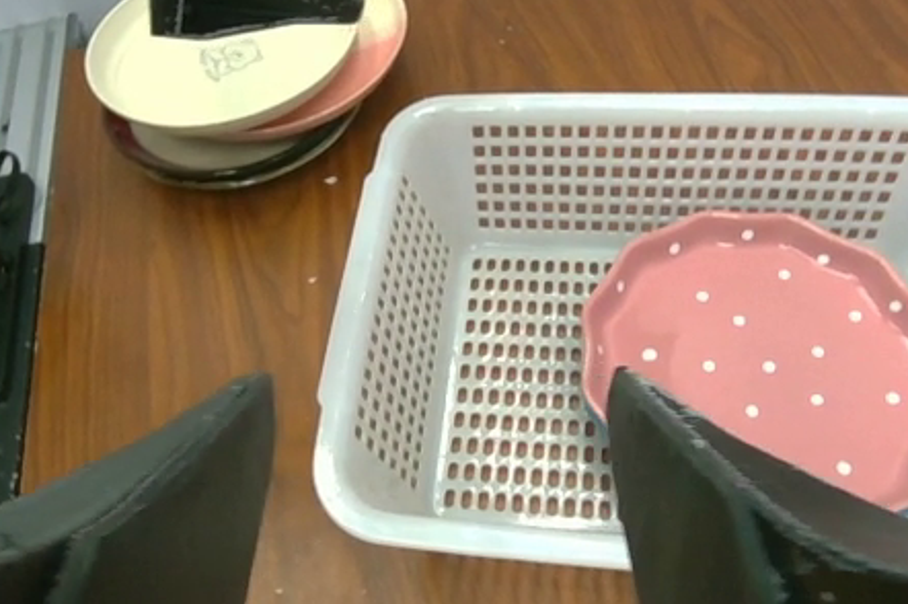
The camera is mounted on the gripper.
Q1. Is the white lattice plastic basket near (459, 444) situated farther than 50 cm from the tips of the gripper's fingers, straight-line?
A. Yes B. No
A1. B

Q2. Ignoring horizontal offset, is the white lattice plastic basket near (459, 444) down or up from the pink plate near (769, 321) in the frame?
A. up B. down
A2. B

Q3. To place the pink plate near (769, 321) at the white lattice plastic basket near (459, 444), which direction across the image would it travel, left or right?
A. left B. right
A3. A

